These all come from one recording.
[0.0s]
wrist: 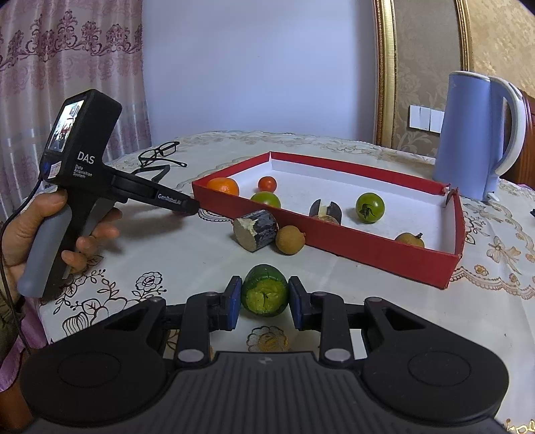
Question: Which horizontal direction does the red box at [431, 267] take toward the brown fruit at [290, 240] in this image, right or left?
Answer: left

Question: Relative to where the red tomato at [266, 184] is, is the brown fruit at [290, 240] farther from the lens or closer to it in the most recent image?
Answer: closer

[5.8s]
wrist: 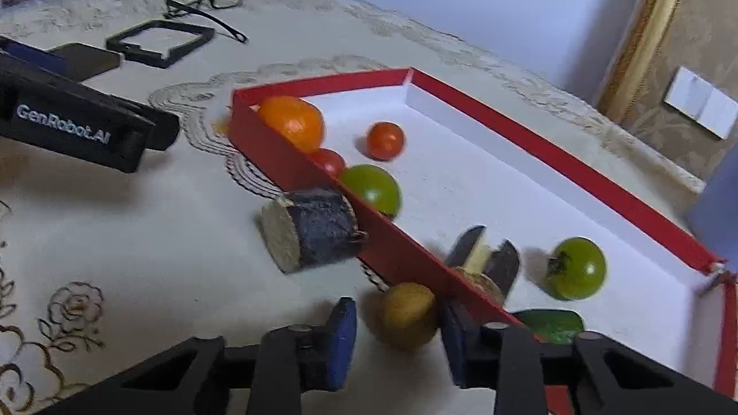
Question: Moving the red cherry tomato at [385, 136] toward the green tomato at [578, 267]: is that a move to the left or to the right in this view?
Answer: right

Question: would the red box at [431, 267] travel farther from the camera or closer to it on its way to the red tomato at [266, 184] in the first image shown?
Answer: farther

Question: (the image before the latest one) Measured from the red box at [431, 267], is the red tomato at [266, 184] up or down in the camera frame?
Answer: up

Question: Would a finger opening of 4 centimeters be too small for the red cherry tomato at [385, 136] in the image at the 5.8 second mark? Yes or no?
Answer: No.

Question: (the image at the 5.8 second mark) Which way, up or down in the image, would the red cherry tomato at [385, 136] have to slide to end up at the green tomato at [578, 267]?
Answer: down

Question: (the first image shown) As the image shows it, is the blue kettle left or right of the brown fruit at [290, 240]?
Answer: right

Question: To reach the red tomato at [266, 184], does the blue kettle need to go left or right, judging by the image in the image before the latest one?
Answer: left

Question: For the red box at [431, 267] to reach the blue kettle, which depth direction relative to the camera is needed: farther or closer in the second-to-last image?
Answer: farther

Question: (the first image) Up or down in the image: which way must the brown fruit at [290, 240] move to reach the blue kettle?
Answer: up

